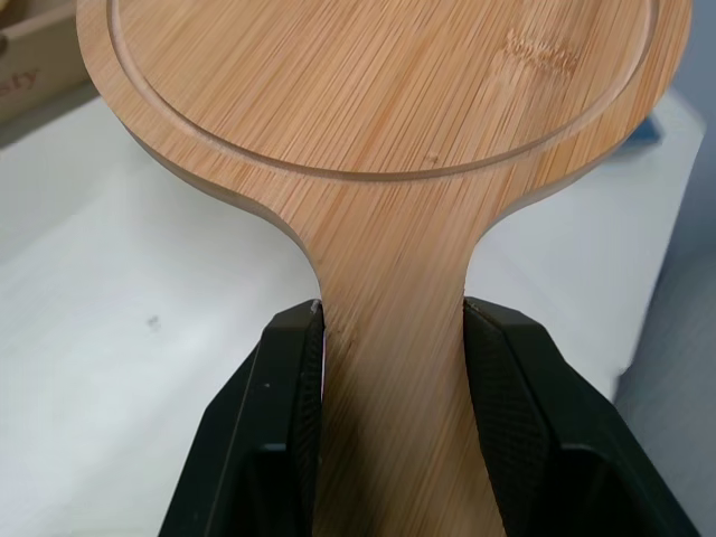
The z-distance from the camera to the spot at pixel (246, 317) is 9 in.
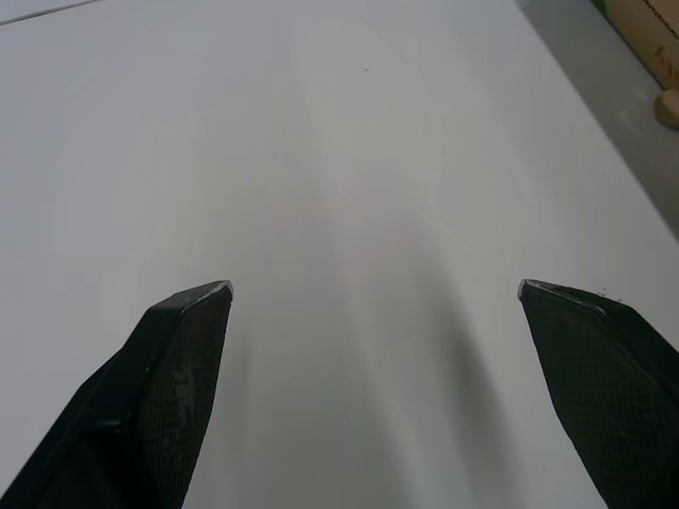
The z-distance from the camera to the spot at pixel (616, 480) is 3 in.
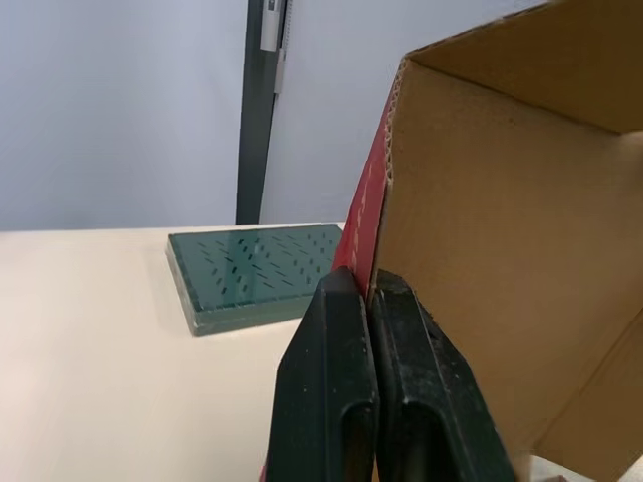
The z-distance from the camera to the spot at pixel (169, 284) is 17 in.
